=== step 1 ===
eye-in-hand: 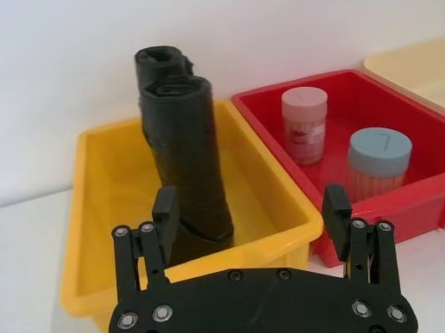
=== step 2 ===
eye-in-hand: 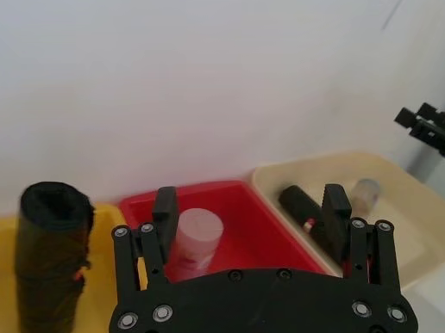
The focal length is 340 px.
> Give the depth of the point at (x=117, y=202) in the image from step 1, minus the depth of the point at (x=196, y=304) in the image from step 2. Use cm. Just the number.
28.7
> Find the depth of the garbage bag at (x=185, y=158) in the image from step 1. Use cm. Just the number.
23.9
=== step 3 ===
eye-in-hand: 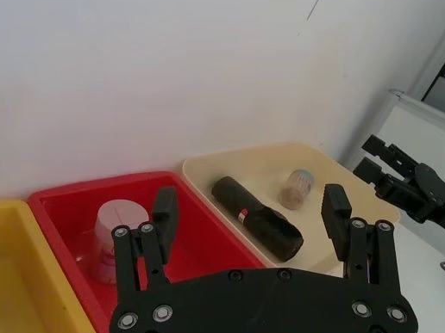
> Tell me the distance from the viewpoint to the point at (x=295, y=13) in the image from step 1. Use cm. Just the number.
41.8
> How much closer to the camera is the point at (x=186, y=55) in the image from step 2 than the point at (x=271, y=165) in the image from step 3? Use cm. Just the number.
35.5
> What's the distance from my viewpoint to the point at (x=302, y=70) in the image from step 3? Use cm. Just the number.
55.7
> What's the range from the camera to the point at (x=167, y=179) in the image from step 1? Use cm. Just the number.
25.8
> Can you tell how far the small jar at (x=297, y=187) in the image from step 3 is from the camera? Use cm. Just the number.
64.6
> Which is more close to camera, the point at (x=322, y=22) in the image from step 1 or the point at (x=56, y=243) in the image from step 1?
point at (x=56, y=243) in the image from step 1
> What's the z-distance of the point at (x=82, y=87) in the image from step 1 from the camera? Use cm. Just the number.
37.0
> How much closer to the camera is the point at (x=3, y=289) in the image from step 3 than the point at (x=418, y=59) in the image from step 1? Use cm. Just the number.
18.5
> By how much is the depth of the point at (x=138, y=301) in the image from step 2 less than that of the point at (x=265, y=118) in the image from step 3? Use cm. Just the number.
47.1
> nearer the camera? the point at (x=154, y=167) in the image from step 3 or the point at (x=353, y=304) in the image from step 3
point at (x=353, y=304) in the image from step 3
